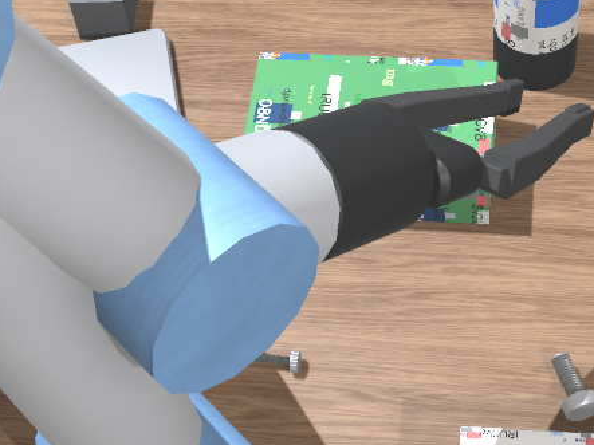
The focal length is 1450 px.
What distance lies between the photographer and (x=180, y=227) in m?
0.530

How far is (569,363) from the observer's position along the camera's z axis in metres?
0.888

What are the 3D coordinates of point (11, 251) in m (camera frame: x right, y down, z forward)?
(-0.097, 0.010, 0.494)

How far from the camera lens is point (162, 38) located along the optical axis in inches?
42.58

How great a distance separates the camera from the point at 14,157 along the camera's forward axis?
0.455m

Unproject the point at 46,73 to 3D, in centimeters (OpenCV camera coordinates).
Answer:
(-7.9, -4.7, 46.0)

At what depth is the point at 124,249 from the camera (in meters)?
0.514

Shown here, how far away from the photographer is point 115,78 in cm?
106.3

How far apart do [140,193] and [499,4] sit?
1.761ft

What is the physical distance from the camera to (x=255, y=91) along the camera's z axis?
3.210ft

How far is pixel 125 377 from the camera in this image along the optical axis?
0.596 metres

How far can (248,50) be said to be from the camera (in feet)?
3.552

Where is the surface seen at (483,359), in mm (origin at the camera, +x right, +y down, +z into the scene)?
(118, 87, 914)
